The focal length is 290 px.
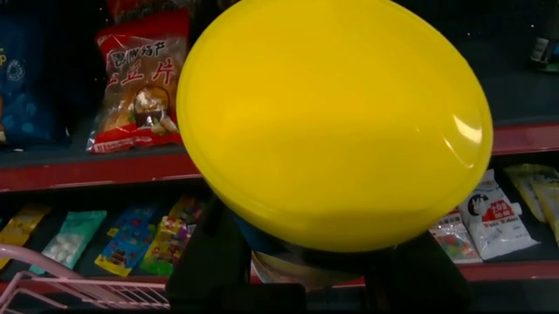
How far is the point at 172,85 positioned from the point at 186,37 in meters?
0.112

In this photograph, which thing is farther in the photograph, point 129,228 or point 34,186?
point 129,228

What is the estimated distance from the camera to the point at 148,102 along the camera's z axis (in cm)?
45.2

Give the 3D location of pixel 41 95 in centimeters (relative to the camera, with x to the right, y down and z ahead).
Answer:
(-43.4, -12.0, 51.6)

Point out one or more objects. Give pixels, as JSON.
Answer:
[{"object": "pink cart", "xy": [79, 292]}]

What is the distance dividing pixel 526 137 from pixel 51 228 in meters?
1.200

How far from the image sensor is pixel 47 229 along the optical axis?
89.7 cm

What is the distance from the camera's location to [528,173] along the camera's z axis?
2.573 ft

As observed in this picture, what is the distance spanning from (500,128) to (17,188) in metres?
0.758

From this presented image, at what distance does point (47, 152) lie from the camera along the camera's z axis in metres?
0.505

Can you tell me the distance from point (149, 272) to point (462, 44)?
89.0cm

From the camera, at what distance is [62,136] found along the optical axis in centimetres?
52.3

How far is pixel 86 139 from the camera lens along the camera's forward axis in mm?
516

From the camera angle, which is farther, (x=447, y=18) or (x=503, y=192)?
(x=503, y=192)

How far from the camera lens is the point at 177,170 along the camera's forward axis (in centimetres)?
43.0

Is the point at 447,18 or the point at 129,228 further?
the point at 129,228

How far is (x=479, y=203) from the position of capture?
2.334 ft

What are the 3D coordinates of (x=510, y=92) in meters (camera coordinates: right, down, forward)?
(0.375, -0.113, 0.461)
